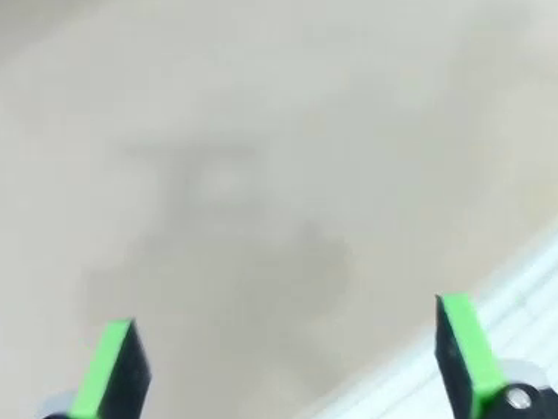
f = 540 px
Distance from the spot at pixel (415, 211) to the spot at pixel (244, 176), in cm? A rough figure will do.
Straight line: 11cm.
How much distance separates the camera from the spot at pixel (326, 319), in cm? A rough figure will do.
Looks like 34cm.
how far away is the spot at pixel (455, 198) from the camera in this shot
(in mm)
About 350mm from the camera.
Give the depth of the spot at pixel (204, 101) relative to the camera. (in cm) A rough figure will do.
32cm, roughly.
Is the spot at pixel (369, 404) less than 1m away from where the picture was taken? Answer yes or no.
yes
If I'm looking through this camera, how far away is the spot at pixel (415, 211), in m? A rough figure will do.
Depth: 0.35m.
